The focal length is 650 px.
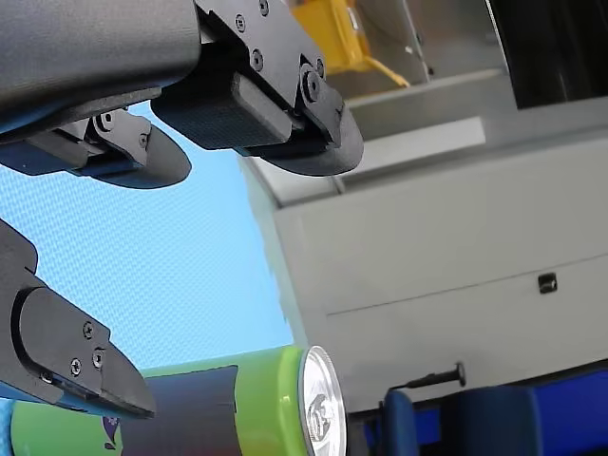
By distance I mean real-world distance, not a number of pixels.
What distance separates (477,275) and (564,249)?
0.399 m

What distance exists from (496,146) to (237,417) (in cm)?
260.9

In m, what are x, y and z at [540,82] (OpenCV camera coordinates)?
(1.133, -0.718, 2.234)

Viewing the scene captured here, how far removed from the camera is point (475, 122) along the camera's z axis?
2.564 metres

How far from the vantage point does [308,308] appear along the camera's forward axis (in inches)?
107.67

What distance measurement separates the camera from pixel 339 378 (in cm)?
277.0

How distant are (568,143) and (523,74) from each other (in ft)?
1.092

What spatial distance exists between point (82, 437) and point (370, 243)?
239.3 centimetres

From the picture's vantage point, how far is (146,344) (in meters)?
0.411

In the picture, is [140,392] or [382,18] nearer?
[140,392]

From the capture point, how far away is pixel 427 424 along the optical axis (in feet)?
8.908

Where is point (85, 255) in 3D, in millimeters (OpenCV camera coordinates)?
(-103, -3, 365)

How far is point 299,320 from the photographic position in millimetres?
2755

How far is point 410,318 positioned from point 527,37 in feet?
4.233

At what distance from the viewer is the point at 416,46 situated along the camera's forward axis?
7.681 ft

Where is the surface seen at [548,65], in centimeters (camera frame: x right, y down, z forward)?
(116.8, -78.8, 219.4)

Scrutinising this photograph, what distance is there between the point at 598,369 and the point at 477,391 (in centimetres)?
60.3

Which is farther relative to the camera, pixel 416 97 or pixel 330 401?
pixel 416 97

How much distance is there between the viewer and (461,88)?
2517 millimetres

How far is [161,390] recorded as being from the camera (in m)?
0.238
